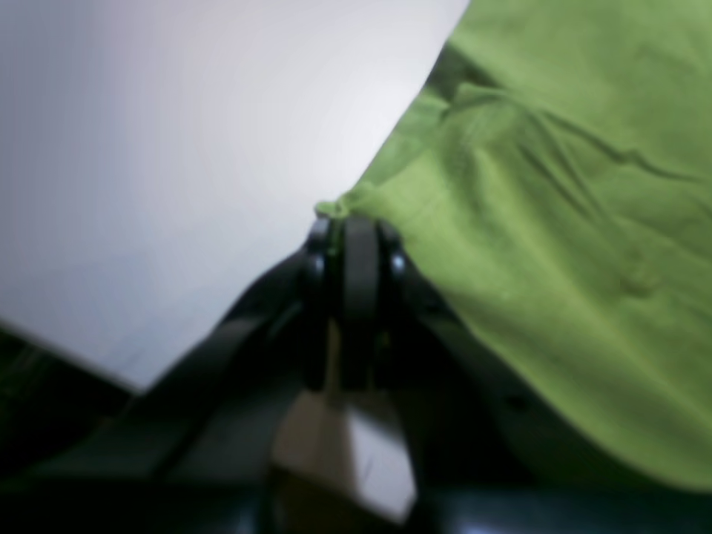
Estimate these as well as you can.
1. Estimate depth: the spot at pixel x=211, y=382. I need it in millimetres. Number only.
63
2. ok so the spot at pixel x=272, y=294 and the spot at pixel x=83, y=323, which one is further away from the camera in this shot
spot at pixel x=83, y=323
3. Next: the spot at pixel x=492, y=391 or the spot at pixel x=97, y=199, which is closer to the camera?
spot at pixel x=492, y=391
4. Need depth of the spot at pixel x=95, y=101 from the camera. I need it in millimetres. Number only.
170
